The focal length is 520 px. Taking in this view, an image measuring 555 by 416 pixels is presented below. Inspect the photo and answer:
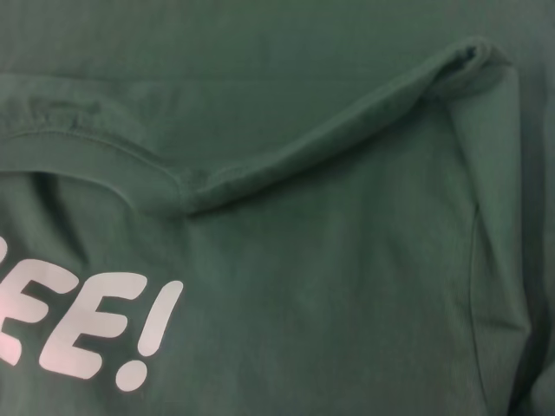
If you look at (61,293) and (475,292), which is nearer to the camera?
(475,292)

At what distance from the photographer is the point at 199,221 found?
253 millimetres

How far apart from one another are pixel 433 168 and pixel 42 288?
20.0 cm

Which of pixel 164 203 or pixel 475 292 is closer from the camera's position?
pixel 475 292

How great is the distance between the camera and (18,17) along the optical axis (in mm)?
363

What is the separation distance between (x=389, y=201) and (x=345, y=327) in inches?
2.27

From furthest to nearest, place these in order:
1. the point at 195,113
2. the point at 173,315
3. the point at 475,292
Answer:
1. the point at 195,113
2. the point at 173,315
3. the point at 475,292

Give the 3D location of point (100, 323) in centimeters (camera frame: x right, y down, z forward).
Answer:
(-8.6, 5.4, 25.0)

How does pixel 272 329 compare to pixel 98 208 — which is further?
pixel 98 208

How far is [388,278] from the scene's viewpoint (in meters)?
0.215

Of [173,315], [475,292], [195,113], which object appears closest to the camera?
[475,292]

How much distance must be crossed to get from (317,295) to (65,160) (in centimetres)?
16.5

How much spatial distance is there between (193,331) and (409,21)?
7.00 inches

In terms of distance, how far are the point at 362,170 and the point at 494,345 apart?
0.090 meters

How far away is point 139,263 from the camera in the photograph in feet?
0.839

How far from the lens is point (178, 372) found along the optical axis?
226 mm

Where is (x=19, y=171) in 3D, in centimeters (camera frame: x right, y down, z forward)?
(-14.9, -2.1, 30.0)

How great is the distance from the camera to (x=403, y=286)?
0.696 feet

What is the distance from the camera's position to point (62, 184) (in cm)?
28.9

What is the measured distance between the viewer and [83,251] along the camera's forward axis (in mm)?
269

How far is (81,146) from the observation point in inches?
11.50

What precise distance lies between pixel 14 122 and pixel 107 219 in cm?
10.2

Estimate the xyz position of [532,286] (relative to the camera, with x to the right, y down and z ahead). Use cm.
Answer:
(9.3, 2.9, 19.8)
